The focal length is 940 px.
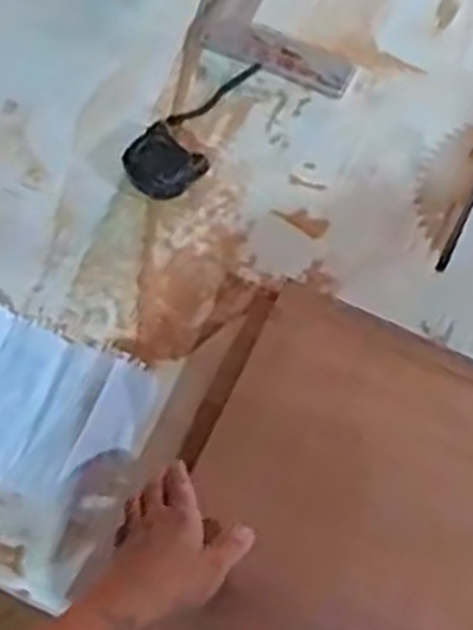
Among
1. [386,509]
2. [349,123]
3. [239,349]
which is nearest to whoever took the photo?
[386,509]

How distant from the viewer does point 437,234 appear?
3.007 feet

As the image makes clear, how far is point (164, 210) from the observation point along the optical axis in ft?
3.066

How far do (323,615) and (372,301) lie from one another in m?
0.295

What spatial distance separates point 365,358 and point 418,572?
18.2 cm

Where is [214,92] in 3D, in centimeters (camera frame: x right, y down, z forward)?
(-2.2, -23.4, 98.7)

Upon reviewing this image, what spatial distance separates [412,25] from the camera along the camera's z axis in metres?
1.001

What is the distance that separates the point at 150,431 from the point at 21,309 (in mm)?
178

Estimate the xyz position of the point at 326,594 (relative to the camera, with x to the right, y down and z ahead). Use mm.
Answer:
(74, 228, 764)

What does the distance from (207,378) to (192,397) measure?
0.022 metres

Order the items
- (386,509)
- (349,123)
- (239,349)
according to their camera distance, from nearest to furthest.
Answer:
(386,509) → (239,349) → (349,123)

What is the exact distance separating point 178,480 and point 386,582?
0.615 ft

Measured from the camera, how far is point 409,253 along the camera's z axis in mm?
909

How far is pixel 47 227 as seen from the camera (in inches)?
37.14

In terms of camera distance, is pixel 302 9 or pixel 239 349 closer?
pixel 239 349

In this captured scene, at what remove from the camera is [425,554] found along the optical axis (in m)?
0.757

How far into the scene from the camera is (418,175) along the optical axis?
0.941 m

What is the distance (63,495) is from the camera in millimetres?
835

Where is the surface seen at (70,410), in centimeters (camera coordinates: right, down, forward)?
(-14.9, 8.6, 86.0)

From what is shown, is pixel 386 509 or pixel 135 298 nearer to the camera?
pixel 386 509

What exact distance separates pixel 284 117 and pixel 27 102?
0.268 m

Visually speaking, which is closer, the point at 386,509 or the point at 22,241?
the point at 386,509

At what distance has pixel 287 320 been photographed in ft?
2.722
